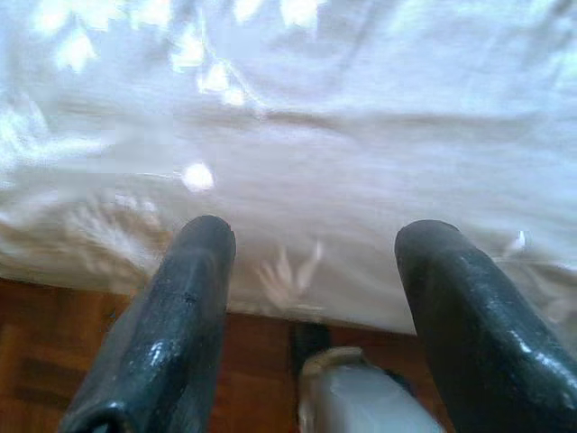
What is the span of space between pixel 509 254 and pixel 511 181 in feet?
0.166

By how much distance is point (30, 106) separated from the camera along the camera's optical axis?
0.927 feet

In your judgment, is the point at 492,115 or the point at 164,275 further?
the point at 492,115

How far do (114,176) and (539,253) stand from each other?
0.311 m

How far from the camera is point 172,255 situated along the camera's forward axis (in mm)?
74

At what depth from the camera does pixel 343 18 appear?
267mm

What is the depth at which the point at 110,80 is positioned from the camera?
0.912 ft

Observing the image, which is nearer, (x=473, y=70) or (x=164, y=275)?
(x=164, y=275)

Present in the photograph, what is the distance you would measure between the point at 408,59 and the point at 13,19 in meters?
0.307

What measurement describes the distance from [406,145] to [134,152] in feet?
0.652

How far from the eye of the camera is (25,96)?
283 millimetres

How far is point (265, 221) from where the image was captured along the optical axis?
26.5 centimetres

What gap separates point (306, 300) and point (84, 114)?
22.5cm

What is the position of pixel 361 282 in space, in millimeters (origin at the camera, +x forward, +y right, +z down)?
(274, 56, 51)

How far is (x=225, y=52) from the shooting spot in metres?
0.273

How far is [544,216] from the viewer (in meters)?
0.246

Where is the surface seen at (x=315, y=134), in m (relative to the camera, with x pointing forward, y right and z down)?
(0.261, 0.020, -0.058)

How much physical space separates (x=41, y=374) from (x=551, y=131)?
106.2 centimetres

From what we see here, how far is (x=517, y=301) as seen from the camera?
2.41 inches

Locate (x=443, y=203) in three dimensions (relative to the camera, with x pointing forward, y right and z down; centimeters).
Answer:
(25.0, 10.7, -0.8)

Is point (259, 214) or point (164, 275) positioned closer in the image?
point (164, 275)
